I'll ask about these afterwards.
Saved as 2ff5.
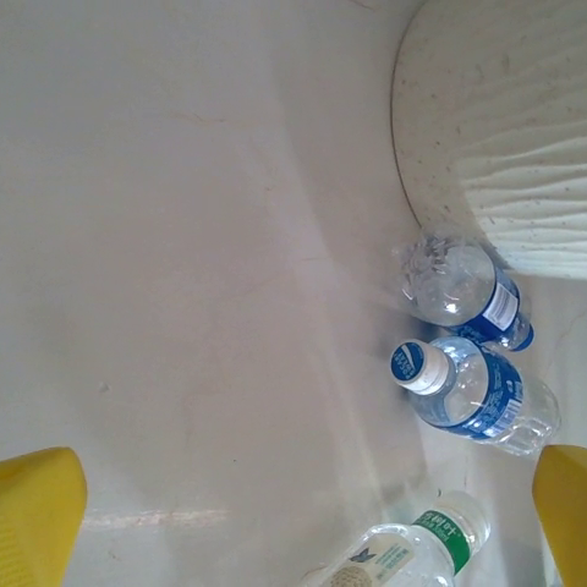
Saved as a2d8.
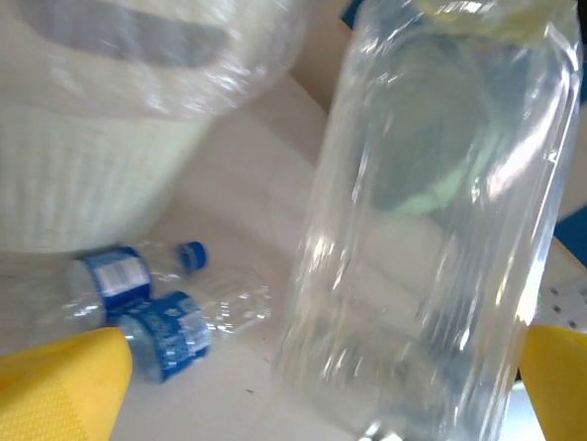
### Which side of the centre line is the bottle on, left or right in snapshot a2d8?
left

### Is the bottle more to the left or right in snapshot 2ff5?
right

